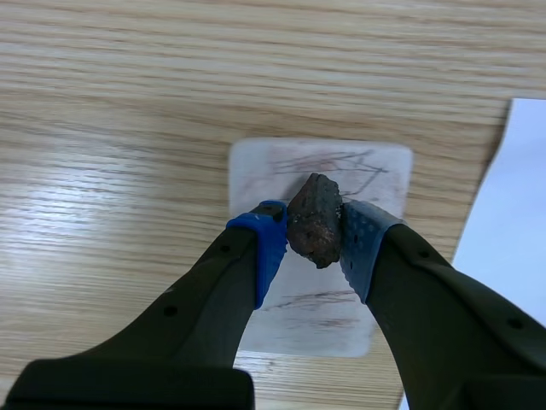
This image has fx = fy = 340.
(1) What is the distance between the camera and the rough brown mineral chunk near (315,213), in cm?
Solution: Approximately 12 cm.
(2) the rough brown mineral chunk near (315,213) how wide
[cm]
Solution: Approximately 2 cm.
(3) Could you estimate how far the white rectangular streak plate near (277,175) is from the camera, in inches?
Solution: Approximately 5 in.
